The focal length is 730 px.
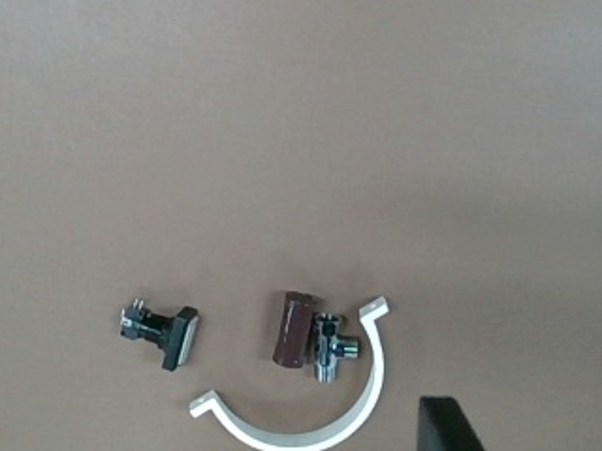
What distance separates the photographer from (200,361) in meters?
0.667

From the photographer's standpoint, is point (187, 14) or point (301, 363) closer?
point (187, 14)

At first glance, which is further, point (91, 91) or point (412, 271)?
point (412, 271)

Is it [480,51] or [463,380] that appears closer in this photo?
[480,51]

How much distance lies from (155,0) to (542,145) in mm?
356

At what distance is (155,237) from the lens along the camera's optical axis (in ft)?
2.107

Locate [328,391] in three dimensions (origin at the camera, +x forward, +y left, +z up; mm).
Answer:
(678, -23, -149)

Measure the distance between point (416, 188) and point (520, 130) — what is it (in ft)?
0.333

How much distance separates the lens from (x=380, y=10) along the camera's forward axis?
0.611 metres

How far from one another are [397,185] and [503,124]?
104mm

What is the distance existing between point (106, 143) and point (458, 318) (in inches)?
13.67

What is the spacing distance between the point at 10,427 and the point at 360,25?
1.583 ft

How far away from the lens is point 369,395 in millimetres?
664

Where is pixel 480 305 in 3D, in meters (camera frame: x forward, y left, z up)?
(0.667, -0.158, -0.069)

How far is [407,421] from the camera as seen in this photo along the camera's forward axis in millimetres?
686

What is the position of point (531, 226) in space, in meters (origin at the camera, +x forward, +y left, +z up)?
(0.655, -0.200, 0.001)

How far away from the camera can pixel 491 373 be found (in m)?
0.680

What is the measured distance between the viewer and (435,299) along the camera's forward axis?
0.664 meters

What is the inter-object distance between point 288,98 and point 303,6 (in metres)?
0.079

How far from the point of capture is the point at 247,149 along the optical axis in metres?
0.630

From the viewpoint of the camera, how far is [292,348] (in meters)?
0.644
